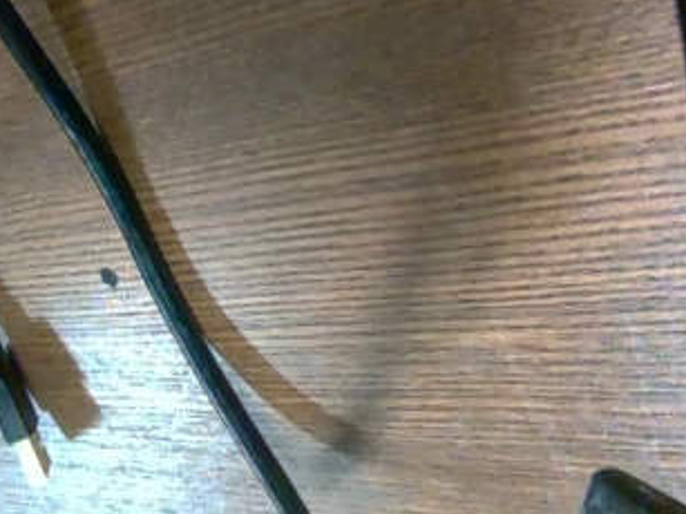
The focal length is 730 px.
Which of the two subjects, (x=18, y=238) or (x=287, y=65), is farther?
(x=18, y=238)

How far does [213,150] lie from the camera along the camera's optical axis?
0.142 meters

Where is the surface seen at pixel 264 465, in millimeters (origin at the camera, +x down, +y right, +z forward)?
(48, -18, 169)

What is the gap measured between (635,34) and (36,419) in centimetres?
16.8

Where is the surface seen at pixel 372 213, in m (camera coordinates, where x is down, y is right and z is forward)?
(-0.008, 0.005, 0.138)

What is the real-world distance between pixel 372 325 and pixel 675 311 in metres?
0.053

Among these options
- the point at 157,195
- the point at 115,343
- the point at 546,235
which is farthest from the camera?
the point at 115,343

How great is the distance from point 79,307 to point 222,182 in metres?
0.055

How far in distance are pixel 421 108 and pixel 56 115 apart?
0.076 m

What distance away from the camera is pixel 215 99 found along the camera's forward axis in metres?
0.137

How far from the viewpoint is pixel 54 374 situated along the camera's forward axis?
0.599 ft

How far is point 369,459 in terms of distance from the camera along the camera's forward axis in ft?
0.530

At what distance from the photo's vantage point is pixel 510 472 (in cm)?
15.2

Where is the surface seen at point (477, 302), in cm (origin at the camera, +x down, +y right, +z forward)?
(0.8, 2.4, 13.9)

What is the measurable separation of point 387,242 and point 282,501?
72 mm

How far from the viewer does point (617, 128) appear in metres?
0.120

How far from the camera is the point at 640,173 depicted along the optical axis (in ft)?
0.399

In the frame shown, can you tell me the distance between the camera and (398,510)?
165 millimetres

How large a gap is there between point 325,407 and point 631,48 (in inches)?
3.60

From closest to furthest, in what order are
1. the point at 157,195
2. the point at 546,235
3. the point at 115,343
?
the point at 546,235 → the point at 157,195 → the point at 115,343

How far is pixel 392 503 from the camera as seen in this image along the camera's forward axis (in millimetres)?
165

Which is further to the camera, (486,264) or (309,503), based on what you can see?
(309,503)
